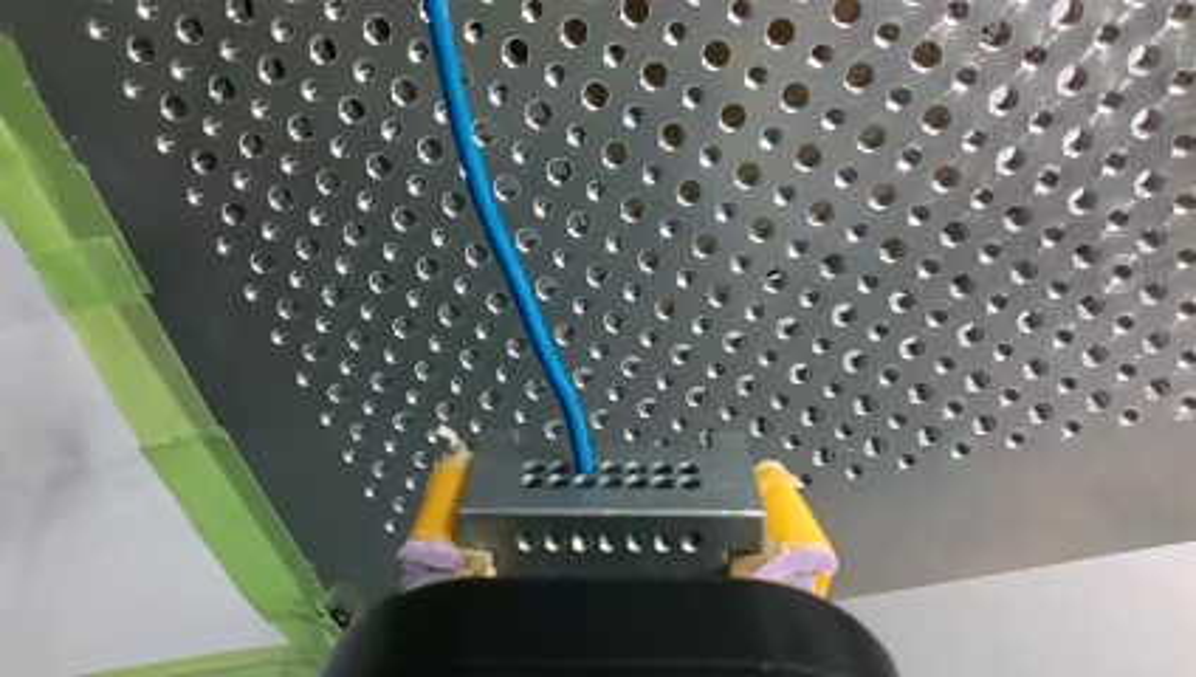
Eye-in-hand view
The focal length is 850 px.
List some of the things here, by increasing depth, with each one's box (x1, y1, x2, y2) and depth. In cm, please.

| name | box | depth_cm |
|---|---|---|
| perforated metal sheet | [6, 0, 1196, 595] | 29.4 |
| green tape | [0, 37, 336, 669] | 31.8 |

